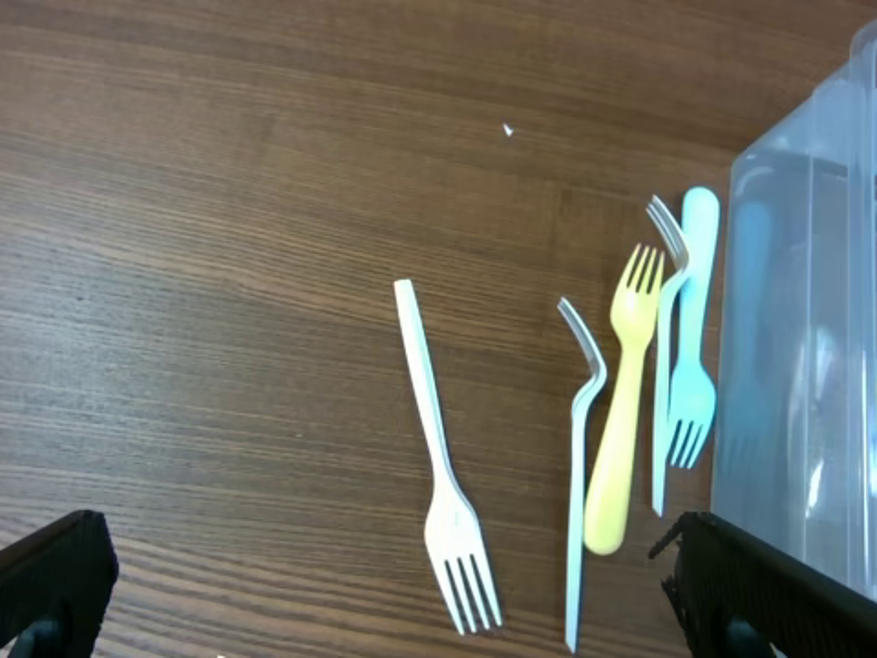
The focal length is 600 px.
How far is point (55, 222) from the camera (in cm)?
29.1
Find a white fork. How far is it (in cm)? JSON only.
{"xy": [455, 545], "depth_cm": 27.8}
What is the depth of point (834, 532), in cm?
23.0
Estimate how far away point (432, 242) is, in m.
0.316
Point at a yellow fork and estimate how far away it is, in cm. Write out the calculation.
Position in the image: (638, 291)
Edges: (598, 552), (643, 247)
Apparent span = √((643 − 598)² + (552 − 247)²) = 308 px
Actual span ≈ 16.5 cm
Distance from the camera = focal length × actual span ÷ apparent span = 600 × 16.5 ÷ 308 = 32.1 cm
